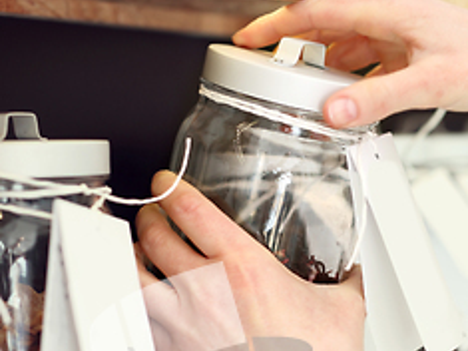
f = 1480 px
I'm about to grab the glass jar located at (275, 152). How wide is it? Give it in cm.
I'd put it at 10.2 centimetres.
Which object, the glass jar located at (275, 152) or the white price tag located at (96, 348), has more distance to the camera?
Probably the glass jar.
